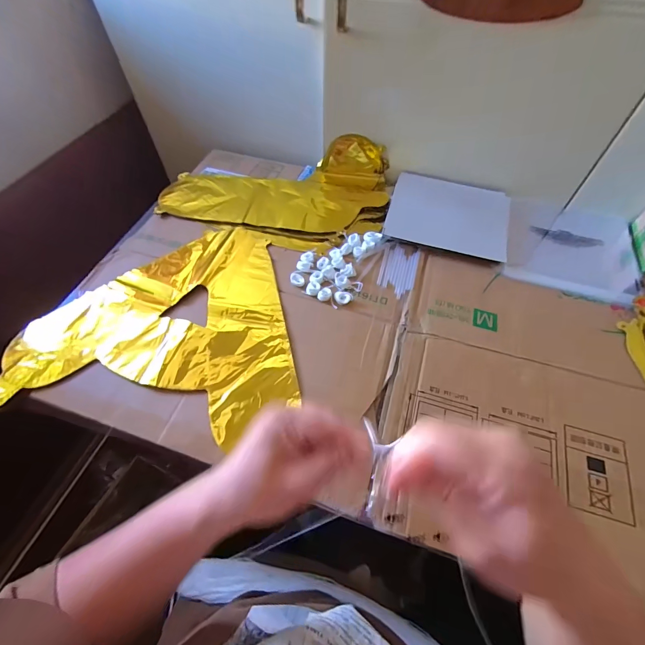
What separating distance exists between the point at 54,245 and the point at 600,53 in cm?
118.7

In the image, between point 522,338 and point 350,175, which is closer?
point 522,338

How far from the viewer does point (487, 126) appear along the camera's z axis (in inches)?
25.49

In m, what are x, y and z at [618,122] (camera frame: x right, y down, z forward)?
(0.450, -0.303, 0.521)

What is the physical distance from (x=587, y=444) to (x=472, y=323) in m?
0.191

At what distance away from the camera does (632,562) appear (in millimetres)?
341

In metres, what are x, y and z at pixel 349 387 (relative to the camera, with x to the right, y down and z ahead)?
(0.034, 0.082, 0.432)

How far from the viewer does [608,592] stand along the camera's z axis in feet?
0.614

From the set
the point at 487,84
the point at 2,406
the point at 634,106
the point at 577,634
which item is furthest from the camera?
the point at 487,84

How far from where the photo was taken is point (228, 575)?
0.463 meters

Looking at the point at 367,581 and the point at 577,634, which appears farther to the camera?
the point at 367,581

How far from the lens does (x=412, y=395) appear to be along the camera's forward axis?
43.1 centimetres

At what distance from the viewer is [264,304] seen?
19.66 inches

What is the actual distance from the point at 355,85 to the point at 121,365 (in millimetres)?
630

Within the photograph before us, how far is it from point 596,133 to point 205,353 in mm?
690

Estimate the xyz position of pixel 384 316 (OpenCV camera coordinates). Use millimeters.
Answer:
(89, -9, 494)

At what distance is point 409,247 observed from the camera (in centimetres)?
57.6

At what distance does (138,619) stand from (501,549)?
256 mm

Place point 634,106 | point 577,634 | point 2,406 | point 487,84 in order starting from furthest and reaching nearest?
point 487,84
point 634,106
point 2,406
point 577,634

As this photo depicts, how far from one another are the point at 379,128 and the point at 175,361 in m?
0.594

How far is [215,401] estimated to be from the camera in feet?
1.380

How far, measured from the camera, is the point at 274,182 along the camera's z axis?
676mm

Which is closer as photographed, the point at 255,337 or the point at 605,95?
the point at 255,337
